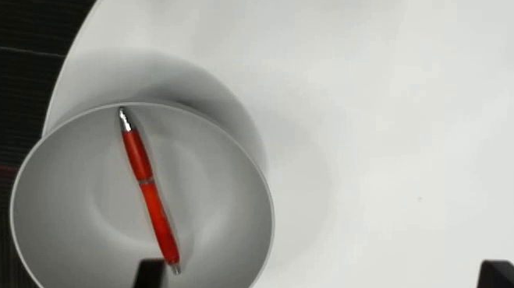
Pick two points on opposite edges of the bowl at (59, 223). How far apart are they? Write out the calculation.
Actual size ≈ 17.5 cm
Edge pixels: (12, 192), (274, 234)
Size in pixels = √((274 - 12)² + (234 - 192)²) = 265 px
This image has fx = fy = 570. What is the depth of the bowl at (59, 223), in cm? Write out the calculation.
Distance from the camera = focal length × actual size / size in pixels = 570 × 17.5 / 265 = 37.6 cm
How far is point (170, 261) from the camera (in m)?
0.441
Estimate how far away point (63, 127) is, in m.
0.354
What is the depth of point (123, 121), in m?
0.388
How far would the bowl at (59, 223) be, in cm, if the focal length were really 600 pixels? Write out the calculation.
Distance from the camera = focal length × actual size / size in pixels = 600 × 17.5 / 265 = 39.6 cm
